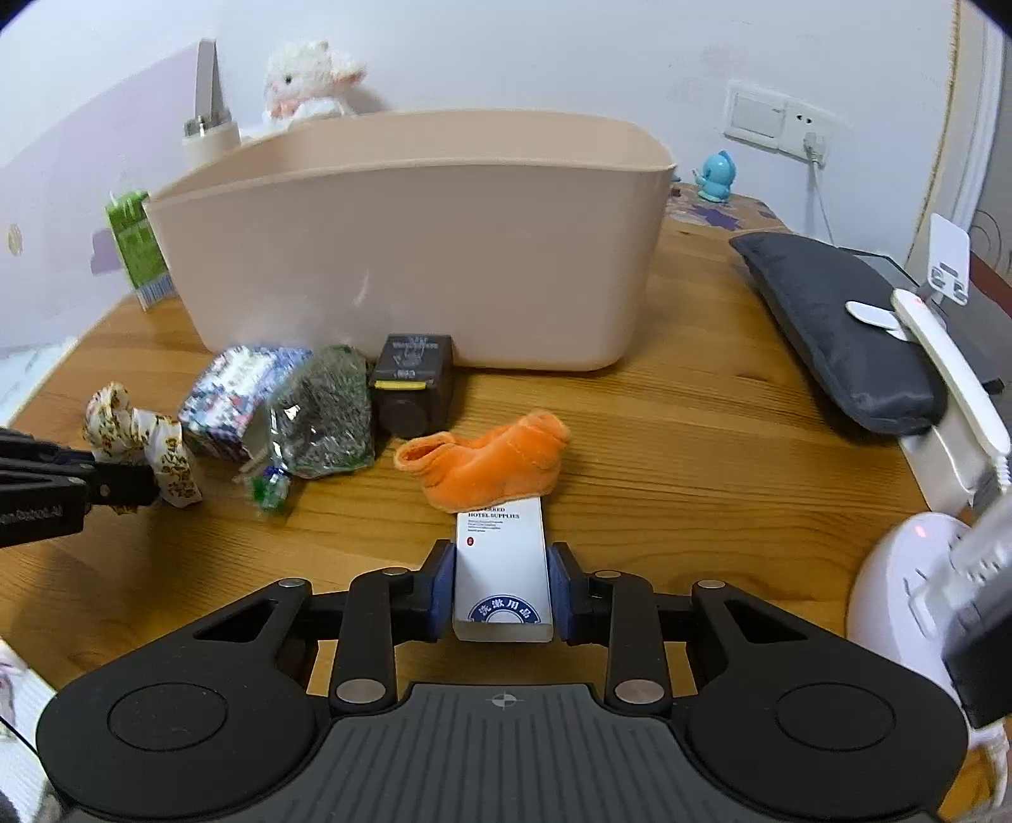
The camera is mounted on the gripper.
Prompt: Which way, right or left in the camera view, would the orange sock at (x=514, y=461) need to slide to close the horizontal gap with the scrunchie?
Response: left

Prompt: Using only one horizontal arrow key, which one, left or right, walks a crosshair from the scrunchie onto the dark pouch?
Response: right

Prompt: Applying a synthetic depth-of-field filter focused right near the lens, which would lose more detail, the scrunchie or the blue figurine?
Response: the blue figurine

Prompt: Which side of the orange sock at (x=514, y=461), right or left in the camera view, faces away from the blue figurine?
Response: left

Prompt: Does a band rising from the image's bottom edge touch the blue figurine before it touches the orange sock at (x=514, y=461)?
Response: no

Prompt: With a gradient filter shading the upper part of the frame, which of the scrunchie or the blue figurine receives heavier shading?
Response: the blue figurine

